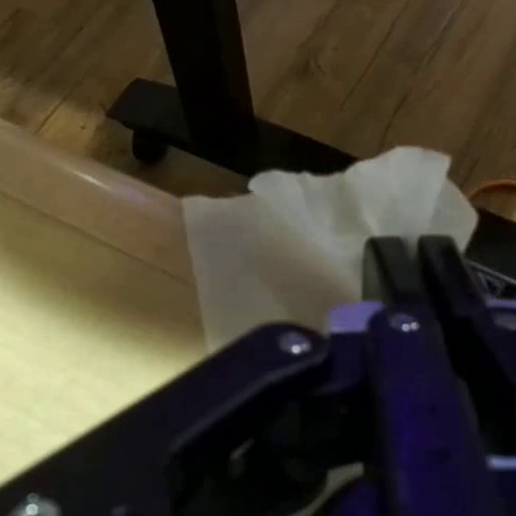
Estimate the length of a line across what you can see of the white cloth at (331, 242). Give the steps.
Physical size ≈ 6.7 cm
Endpoints: (192, 270), (477, 214)
Size in pixels = √((477 − 192)² + (270 − 214)²) = 290 px
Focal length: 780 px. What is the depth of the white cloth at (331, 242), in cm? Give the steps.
Depth = focal length × physical size ÷ size in pixels = 780 × 6.7 ÷ 290 = 18.0 cm
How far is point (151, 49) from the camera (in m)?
1.277
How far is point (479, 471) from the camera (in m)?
0.087
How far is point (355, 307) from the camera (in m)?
0.145
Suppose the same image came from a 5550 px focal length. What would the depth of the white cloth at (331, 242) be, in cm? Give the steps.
Depth = focal length × physical size ÷ size in pixels = 5550 × 6.7 ÷ 290 = 128.2 cm
